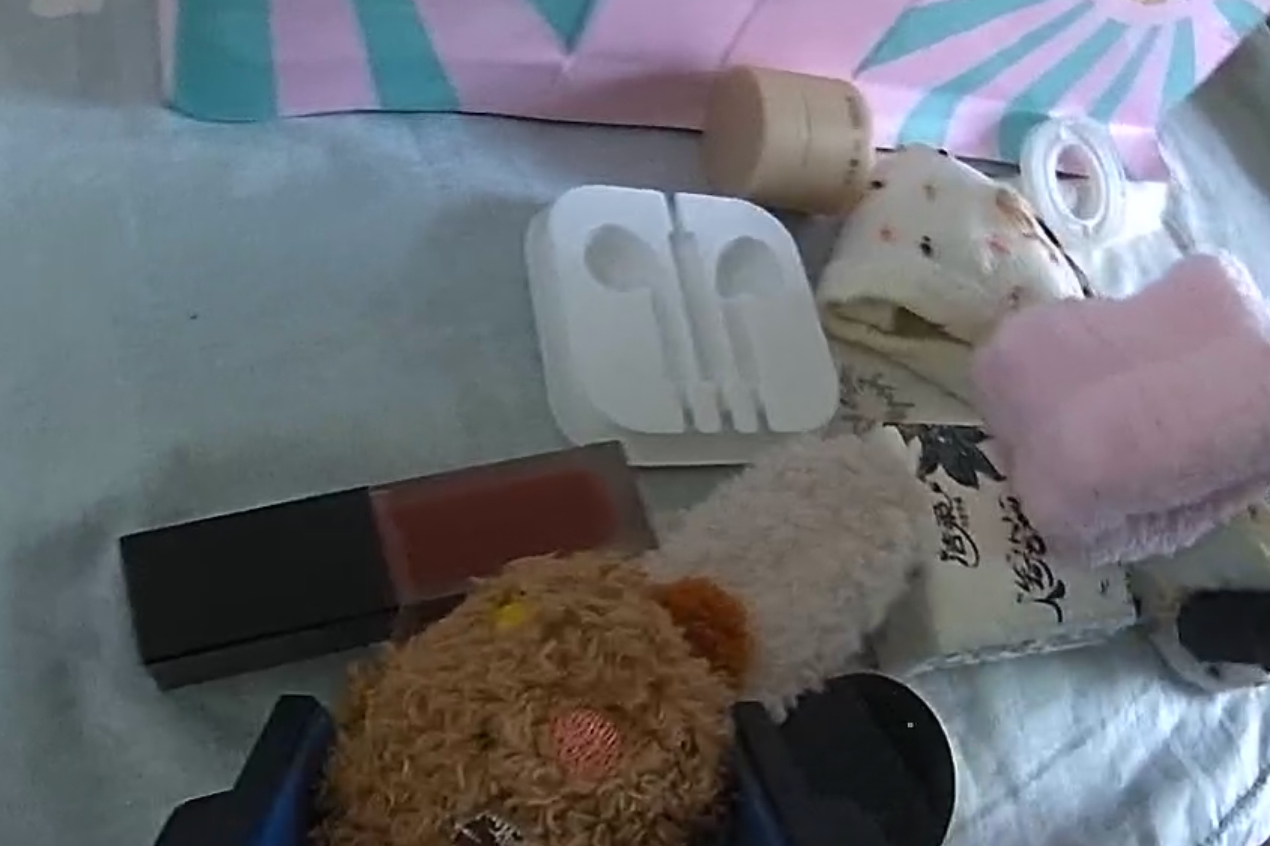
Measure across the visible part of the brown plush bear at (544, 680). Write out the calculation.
Real span ≈ 4.2 cm
Edges: (446, 612), (723, 805)
Span in pixels = √((723 − 446)² + (805 − 612)²) = 338 px
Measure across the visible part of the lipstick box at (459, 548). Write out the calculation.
Real span ≈ 8.5 cm
Edges: (131, 616), (645, 511)
Span in pixels = √((645 − 131)² + (616 − 511)²) = 525 px
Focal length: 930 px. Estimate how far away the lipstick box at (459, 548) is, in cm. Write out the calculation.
Distance = focal length × real span / span in pixels = 930 × 8.5 / 525 = 15.1 cm
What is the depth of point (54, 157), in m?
0.167
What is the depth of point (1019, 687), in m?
0.184
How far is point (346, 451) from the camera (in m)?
0.169
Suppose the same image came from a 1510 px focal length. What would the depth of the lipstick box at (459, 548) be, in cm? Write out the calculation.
Distance = focal length × real span / span in pixels = 1510 × 8.5 / 525 = 24.4 cm
